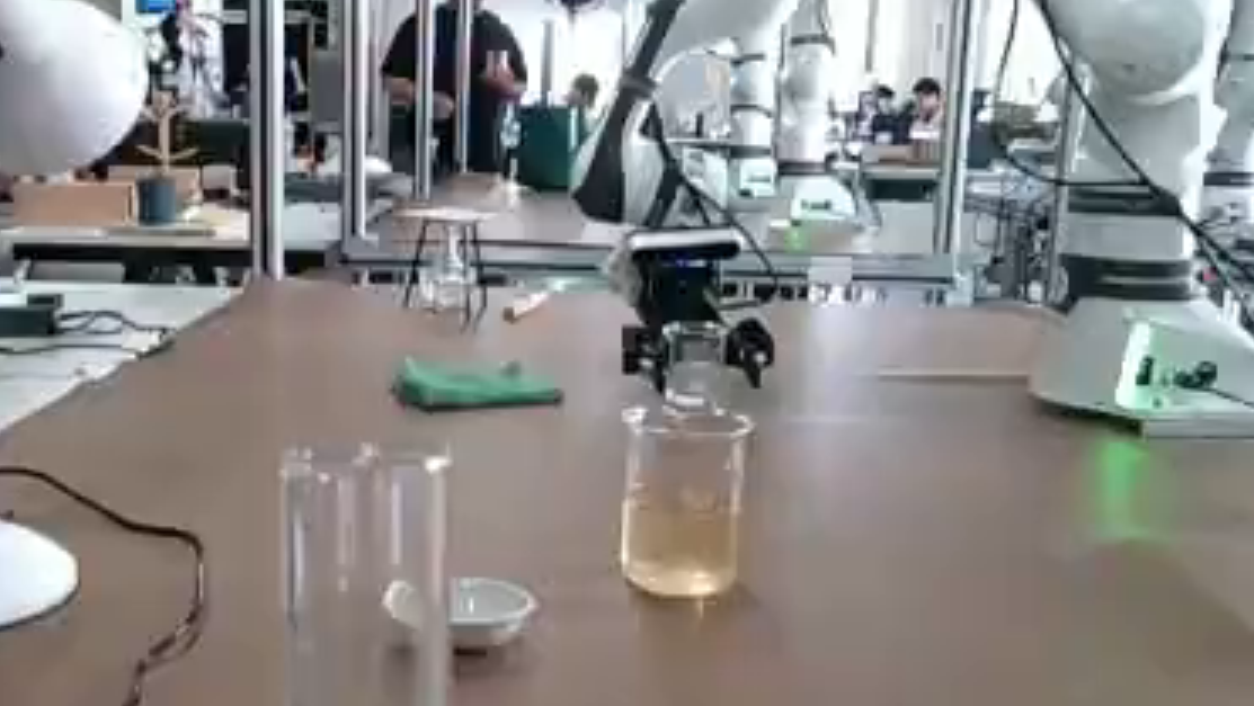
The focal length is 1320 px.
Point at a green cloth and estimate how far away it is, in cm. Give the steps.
Location: (427, 386)
Endpoints: (397, 383), (562, 394)
Span in the image = √((562 - 397)² + (394 - 383)²) = 165 px
Physical span ≈ 15.7 cm
Distance = focal length · physical span / span in the image = 1320 · 15.7 / 165 = 125.6 cm
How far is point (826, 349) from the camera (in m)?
1.518
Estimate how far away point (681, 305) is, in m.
1.315
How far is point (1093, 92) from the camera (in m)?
1.178
